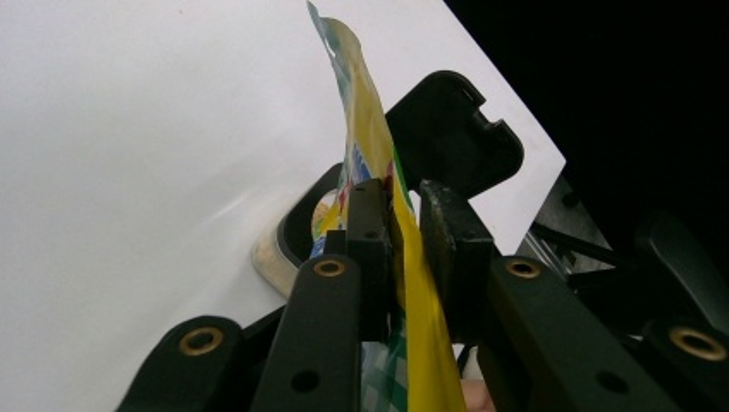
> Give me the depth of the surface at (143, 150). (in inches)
10.0 inches from the camera.
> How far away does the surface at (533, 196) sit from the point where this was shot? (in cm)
I'd estimate 45.0 centimeters.
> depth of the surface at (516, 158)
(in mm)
It's roughly 200 millimeters from the lens.
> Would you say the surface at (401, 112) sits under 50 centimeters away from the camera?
yes
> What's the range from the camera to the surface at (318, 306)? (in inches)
Its depth is about 2.5 inches.
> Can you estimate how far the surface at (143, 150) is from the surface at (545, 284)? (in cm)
Roughly 26.8 centimeters.
